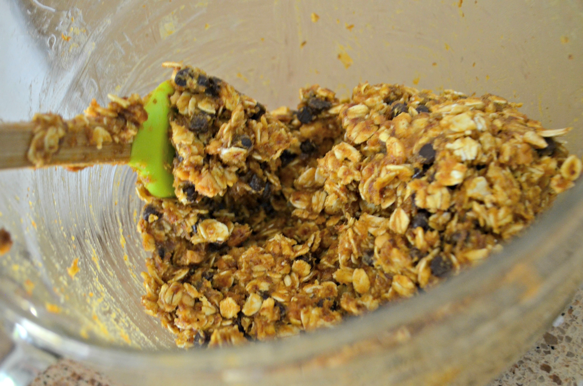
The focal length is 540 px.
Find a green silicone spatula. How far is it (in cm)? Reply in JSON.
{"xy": [155, 144], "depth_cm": 25.3}
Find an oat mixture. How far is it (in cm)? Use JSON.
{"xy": [333, 203], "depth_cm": 26.1}
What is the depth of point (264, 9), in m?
0.331
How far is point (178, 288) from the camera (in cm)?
25.2
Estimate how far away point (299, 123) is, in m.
0.293
